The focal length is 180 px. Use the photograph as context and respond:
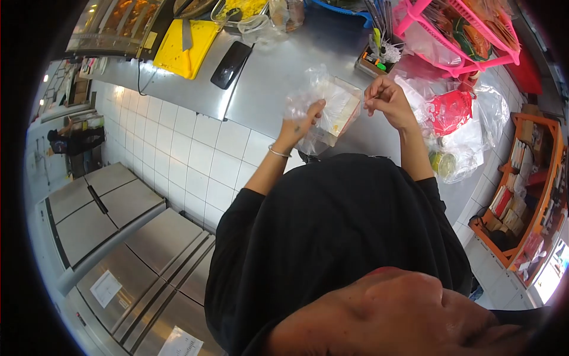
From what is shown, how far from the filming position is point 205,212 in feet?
5.822

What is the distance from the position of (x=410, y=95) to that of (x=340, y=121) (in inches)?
9.87

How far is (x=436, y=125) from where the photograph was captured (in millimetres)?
418

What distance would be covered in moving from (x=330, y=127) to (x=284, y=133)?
115 millimetres

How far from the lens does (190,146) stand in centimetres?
159.5

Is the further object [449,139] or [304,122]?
[449,139]

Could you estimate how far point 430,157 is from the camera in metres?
0.487

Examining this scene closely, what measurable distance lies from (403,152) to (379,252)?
282 millimetres

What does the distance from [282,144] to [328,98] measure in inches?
5.79

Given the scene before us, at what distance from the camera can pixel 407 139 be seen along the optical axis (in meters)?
0.344

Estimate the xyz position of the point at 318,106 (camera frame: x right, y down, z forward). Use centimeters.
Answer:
(3.0, -14.9, 36.5)

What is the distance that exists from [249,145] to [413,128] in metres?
1.388

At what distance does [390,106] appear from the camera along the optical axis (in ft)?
1.002

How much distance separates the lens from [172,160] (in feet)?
5.544

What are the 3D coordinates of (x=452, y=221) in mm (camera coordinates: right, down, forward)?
(640, 194, 576)

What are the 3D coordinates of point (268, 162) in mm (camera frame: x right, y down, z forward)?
(-77, -31, 378)

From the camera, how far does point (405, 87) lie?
425 millimetres

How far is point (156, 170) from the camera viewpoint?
1796mm

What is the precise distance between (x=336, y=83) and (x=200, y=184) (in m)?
1.799
